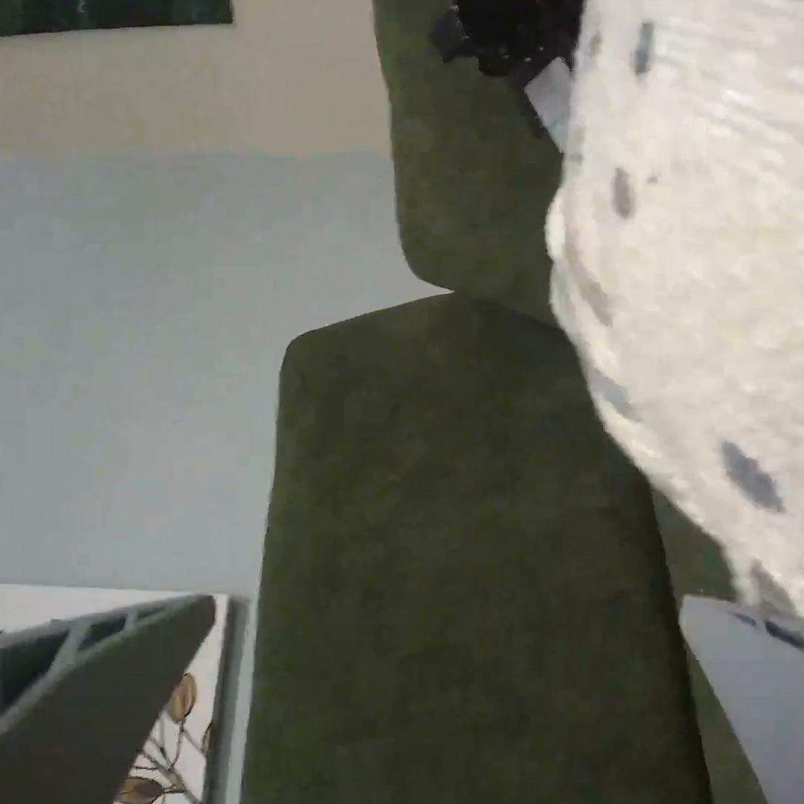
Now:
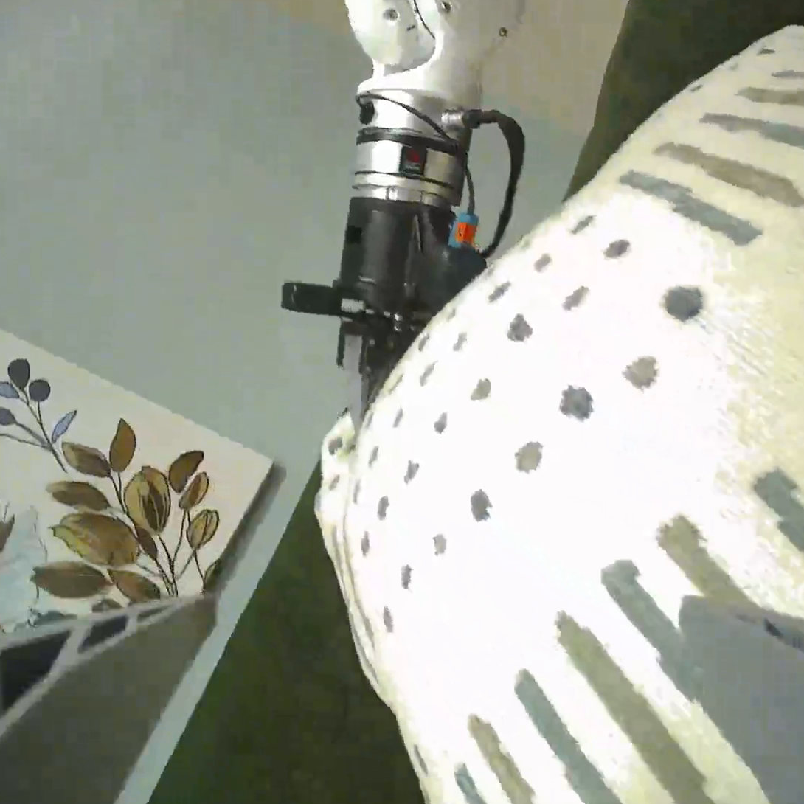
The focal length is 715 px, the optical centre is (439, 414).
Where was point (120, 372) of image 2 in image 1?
[37, 570]
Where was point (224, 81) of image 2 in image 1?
[39, 240]
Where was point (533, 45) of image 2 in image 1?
[324, 81]
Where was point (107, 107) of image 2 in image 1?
out of view
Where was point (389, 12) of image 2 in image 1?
moved
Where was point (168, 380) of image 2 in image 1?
[89, 557]
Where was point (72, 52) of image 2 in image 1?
out of view
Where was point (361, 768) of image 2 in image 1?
out of view
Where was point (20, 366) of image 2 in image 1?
out of view
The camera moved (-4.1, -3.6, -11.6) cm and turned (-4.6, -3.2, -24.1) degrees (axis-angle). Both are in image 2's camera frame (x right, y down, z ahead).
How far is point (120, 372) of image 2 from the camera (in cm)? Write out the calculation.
In image 1: (37, 570)
Lens distortion: too large to triangulate
Depth by eye ≈ 128.3 cm
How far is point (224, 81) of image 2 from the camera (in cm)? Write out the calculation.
In image 1: (39, 240)
Lens distortion: too large to triangulate
Depth by eye ≈ 169.4 cm
